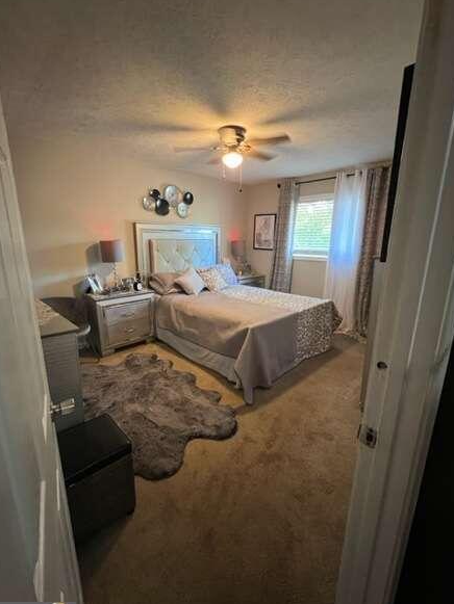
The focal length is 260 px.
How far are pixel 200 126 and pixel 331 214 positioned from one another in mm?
2515

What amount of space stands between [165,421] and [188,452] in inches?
13.4

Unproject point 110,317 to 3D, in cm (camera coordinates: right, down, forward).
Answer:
(-136, 18, 303)

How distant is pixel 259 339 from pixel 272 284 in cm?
264

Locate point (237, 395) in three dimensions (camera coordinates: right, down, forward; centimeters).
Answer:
(10, 85, 237)

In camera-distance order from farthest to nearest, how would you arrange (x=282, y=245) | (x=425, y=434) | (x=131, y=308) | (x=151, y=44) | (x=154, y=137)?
(x=282, y=245) > (x=131, y=308) > (x=154, y=137) > (x=151, y=44) > (x=425, y=434)

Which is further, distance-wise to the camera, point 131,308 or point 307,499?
point 131,308

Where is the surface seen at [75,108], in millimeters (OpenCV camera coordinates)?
(-1212, -1548, 2078)

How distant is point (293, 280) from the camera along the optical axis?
15.4ft

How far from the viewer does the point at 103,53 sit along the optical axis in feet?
4.77

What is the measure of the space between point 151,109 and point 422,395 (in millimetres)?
2506

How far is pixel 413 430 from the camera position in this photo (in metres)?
0.58

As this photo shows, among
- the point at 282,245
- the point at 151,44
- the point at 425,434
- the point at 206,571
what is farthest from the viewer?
the point at 282,245

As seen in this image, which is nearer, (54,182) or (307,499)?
(307,499)

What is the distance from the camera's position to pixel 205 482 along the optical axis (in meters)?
1.56

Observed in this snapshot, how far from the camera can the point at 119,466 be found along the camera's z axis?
124 centimetres

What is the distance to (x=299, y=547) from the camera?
49.5 inches

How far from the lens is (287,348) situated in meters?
2.67

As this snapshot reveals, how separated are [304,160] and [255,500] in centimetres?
360

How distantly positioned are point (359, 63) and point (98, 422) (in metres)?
2.49

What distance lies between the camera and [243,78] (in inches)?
65.1

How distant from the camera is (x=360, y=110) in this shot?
206 centimetres

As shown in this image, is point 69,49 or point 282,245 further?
point 282,245
